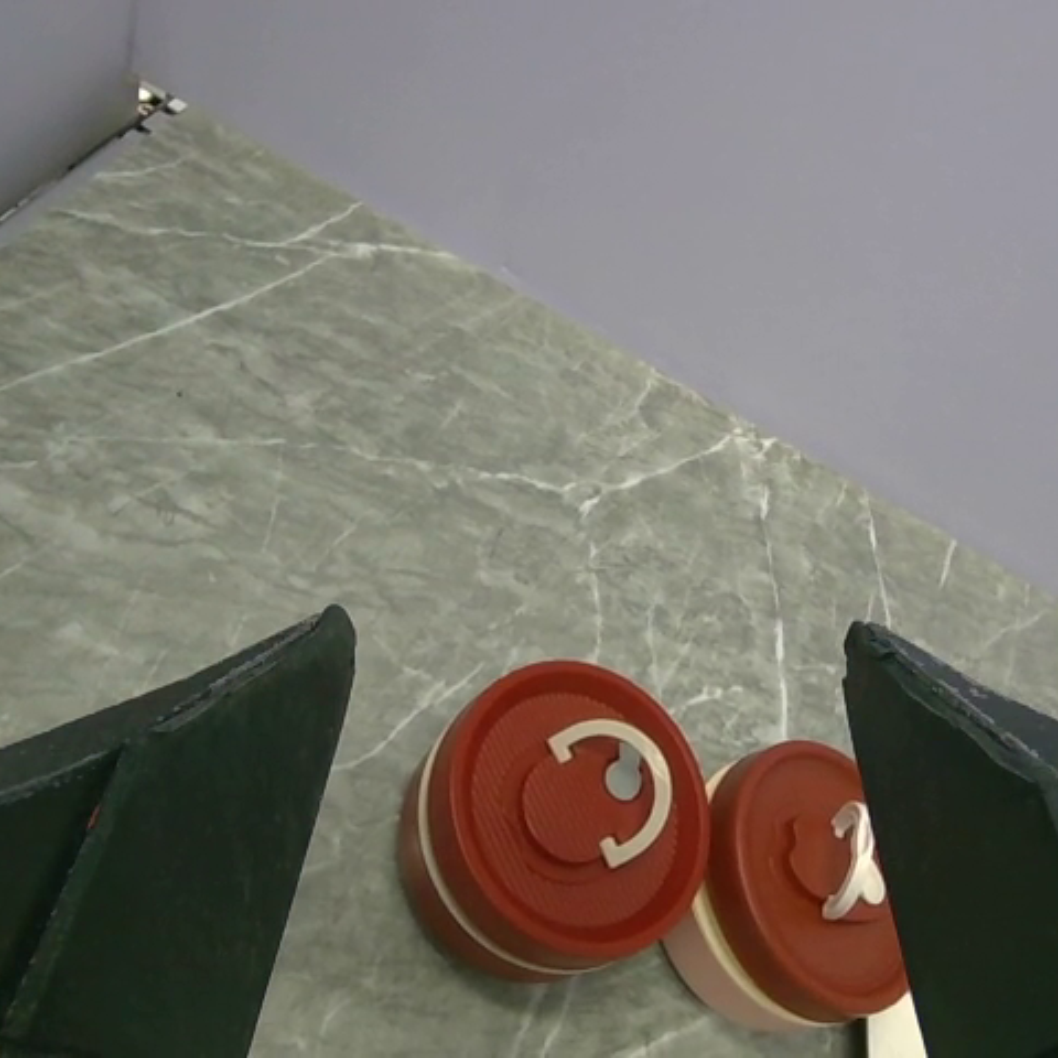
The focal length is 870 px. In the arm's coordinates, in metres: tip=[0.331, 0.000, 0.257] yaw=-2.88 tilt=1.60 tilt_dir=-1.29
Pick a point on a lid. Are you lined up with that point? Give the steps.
Lid: at (571, 816)
Going straight down, the gripper lands at: (282, 965)
Offset right in the picture ≈ 0.079 m
Offset up in the picture ≈ 0.049 m
Picture right, in the arm's axes = (cos(yaw), sin(yaw)) = (cos(-2.88), sin(-2.88)) = (-0.966, -0.259)
Picture up, in the arm's axes = (-sin(yaw), cos(yaw)) = (0.259, -0.966)
Move = offset right × picture right + offset up × picture up = 0.079 × (-0.966, -0.259) + 0.049 × (0.259, -0.966) = (-0.064, -0.068) m
Target = tip + move = (0.331, 0.000) + (-0.064, -0.068) = (0.267, -0.068) m
Length of the move = √((-0.064)² + (-0.068)²) = 0.093 m
Lined up (within 0.02 m)? 0.093 ≥ 0.02, so no
